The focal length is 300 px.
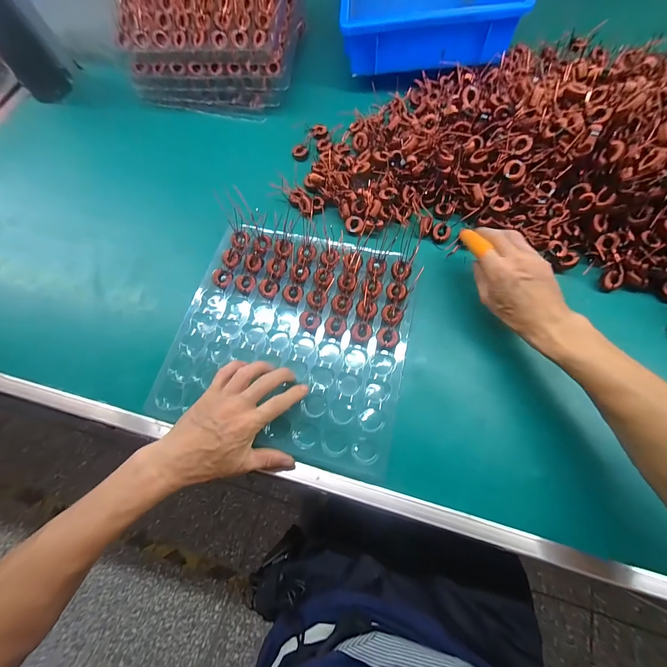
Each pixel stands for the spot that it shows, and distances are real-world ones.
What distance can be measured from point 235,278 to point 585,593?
125.5cm

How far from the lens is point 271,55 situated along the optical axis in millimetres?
496

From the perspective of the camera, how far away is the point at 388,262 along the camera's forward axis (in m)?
0.41

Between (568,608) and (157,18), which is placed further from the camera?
(568,608)

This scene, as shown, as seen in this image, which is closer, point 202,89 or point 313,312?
point 313,312

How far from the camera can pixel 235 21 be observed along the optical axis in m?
0.48

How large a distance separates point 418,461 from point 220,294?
1.125 feet

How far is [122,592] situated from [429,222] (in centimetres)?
125.0

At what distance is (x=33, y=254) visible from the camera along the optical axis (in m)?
0.46

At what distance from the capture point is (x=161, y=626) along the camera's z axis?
2.718ft

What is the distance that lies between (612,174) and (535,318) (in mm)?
241

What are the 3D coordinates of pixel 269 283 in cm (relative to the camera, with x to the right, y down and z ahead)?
(-8.8, -6.8, 40.5)

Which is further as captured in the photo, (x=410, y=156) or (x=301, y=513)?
(x=301, y=513)

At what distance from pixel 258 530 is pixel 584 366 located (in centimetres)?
97.2

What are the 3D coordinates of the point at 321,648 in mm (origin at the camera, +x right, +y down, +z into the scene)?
(-13, 341, 321)

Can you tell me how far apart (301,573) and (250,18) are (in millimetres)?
854

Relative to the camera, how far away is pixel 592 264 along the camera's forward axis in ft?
1.32

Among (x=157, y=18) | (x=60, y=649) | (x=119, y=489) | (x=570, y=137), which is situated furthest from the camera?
(x=60, y=649)

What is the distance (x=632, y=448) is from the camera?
27.1 cm

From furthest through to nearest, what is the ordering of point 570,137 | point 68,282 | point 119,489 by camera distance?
point 68,282, point 570,137, point 119,489

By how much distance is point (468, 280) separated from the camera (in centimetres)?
41.3

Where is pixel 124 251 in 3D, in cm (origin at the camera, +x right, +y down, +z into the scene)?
(-32.0, -12.5, 45.4)

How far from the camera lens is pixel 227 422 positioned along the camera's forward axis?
30.0cm
